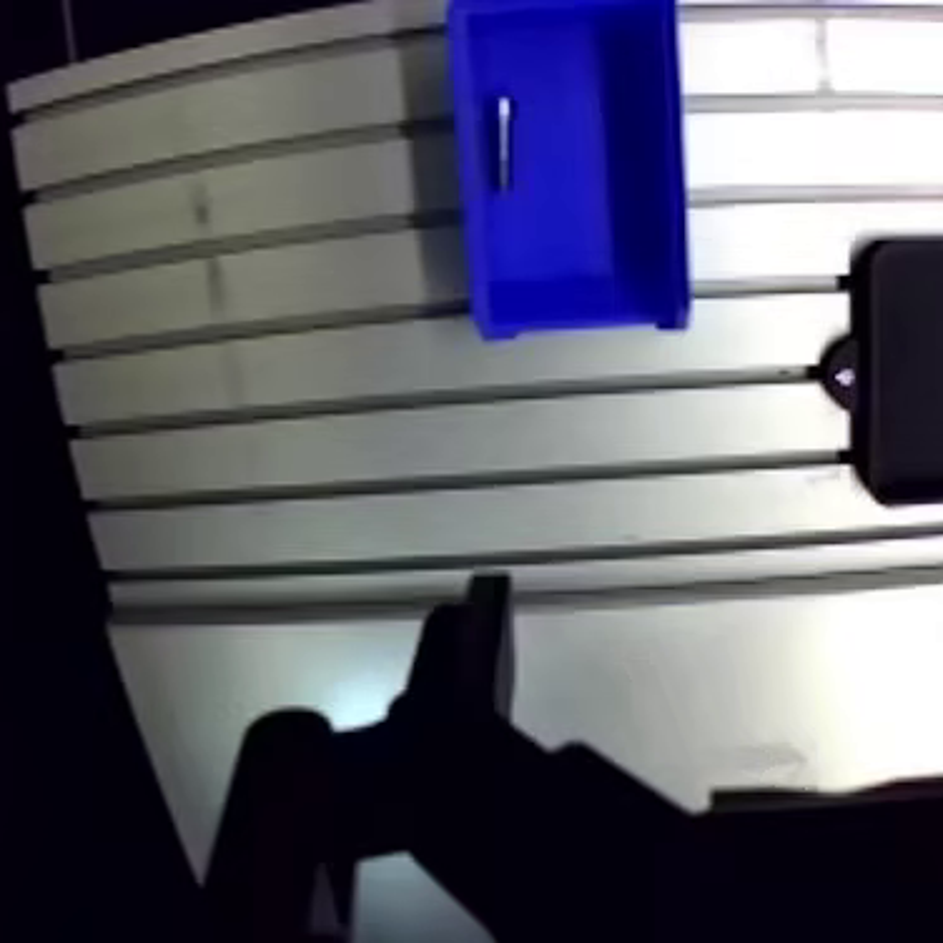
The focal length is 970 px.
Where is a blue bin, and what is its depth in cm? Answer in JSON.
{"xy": [578, 297], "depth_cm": 48.9}
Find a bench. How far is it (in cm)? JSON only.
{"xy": [402, 427], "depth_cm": 53.9}
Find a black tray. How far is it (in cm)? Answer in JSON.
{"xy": [919, 322], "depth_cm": 50.4}
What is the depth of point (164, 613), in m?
0.583
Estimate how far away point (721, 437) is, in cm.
53.6
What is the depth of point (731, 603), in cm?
56.3
